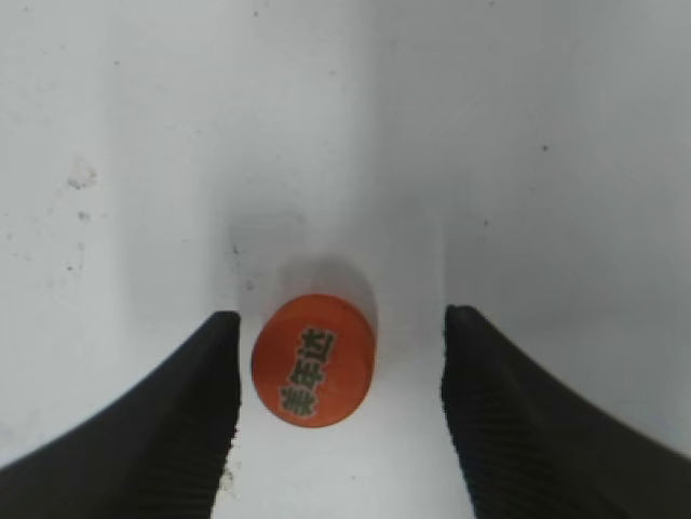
Prompt: how far is pixel (39, 249) from the cap at (313, 373) in real life
Roughly is fine.
Response: About 3 inches

Prompt: how far is pixel (574, 410) from pixel (423, 270) in real life
Roughly is fine.
Response: About 2 inches

Prompt: how far is pixel (189, 239) from pixel (538, 353) in real life
Roughly is fine.
Response: About 3 inches

